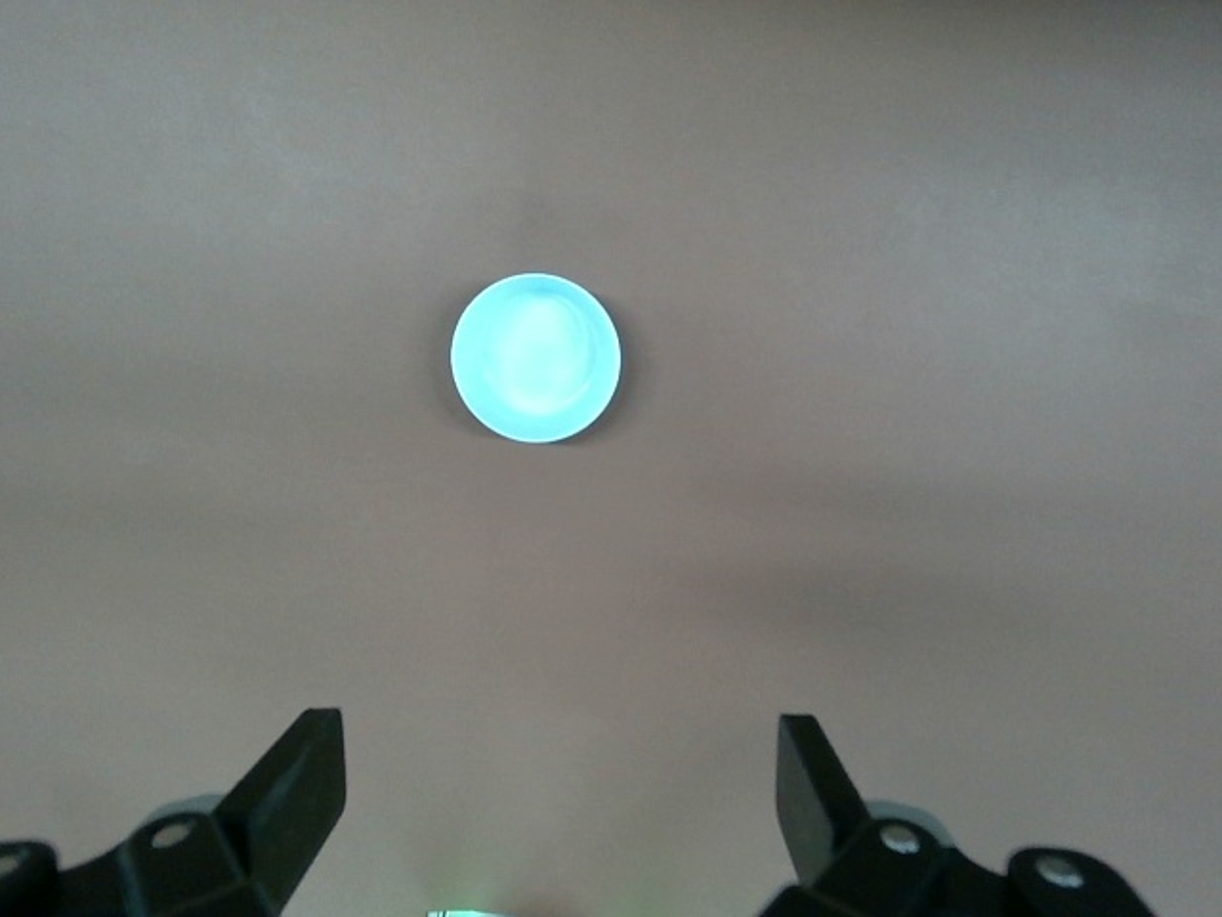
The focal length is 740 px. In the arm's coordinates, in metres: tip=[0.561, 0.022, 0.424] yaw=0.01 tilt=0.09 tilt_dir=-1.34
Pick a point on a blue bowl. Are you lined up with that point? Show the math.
Blue bowl: pixel (537, 360)
Going straight down, the gripper lands at: (585, 427)
Error right in the picture: about -0.035 m
Error up in the picture: about 0.054 m
Picture right, in the arm's axes = (cos(yaw), sin(yaw)) = (cos(0.01), sin(0.01)) = (1.000, 0.010)
Picture up, in the arm's axes = (-sin(yaw), cos(yaw)) = (-0.010, 1.000)
Move = error right * picture right + error up * picture up = -0.035 * (1.000, 0.010) + 0.054 * (-0.010, 1.000) = (-0.036, 0.054) m
Target = tip + move = (0.561, 0.022) + (-0.036, 0.054) = (0.525, 0.076) m
Length of the move = sqrt((-0.036)^2 + 0.054^2) = 0.065 m
Lined up (within 0.02 m)? 0.065 >= 0.02, so no
